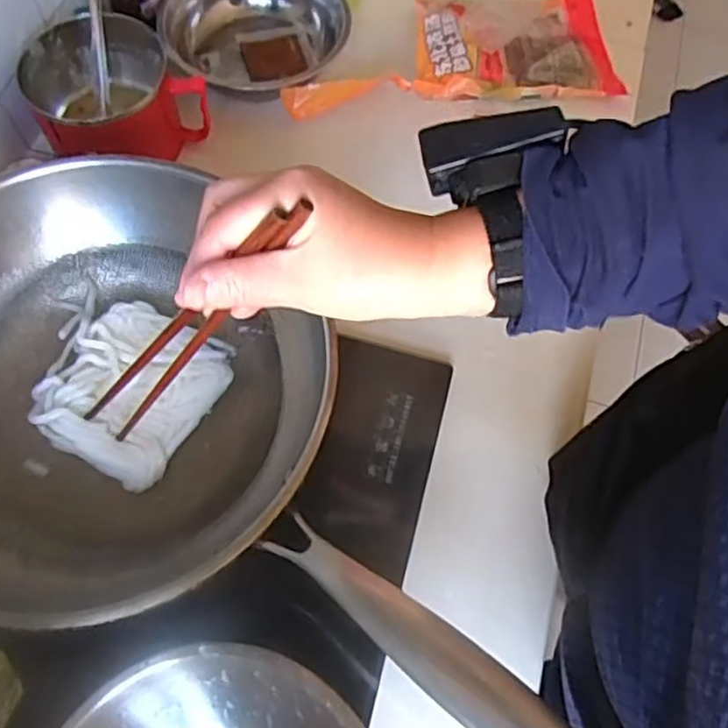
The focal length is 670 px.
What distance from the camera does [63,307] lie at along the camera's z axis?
1.667 feet

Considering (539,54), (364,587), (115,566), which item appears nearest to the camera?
(364,587)

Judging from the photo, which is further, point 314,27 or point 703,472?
point 314,27

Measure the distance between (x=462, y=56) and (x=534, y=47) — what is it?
0.297ft

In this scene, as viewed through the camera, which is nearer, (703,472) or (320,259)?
(320,259)

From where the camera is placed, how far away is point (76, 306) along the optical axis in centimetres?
51.2

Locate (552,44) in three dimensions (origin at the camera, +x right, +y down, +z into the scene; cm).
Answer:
(20.4, -35.0, 75.3)

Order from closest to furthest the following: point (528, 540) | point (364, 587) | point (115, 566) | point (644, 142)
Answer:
1. point (644, 142)
2. point (364, 587)
3. point (115, 566)
4. point (528, 540)

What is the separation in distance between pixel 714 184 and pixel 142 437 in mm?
370

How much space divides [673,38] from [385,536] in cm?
166.3

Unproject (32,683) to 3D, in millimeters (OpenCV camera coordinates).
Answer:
(-260, 251, 508)

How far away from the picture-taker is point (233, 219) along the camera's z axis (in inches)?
12.60

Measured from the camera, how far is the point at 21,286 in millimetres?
495

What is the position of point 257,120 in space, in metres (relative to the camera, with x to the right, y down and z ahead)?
(-0.114, -0.256, 0.706)

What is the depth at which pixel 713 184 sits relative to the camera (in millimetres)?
292

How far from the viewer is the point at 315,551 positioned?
35.8cm

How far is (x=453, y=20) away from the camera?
2.323ft

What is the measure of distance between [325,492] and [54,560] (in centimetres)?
37.8

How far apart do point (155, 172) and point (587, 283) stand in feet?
1.013

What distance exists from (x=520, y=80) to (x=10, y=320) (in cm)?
55.0

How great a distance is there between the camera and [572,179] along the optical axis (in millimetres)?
312

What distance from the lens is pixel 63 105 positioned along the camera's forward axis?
634 millimetres
